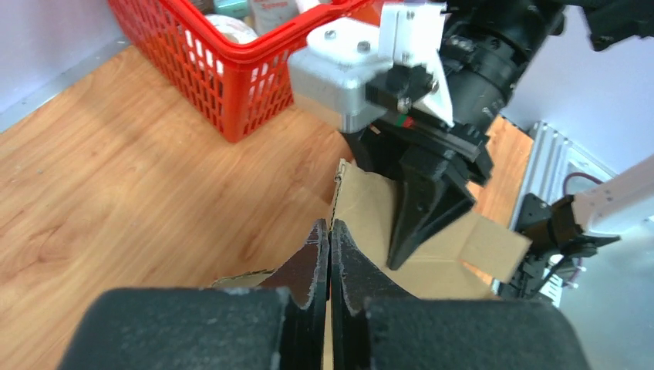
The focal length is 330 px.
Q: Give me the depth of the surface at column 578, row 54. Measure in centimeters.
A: Around 61.8cm.
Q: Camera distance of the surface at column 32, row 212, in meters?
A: 0.399m or so.
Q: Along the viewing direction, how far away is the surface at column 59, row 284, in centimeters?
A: Its depth is about 38.0cm.
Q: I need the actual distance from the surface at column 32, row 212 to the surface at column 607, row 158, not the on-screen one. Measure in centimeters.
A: Just about 104.2cm.
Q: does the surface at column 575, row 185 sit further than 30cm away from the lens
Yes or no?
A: Yes.
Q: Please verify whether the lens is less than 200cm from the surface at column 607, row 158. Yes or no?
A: Yes.
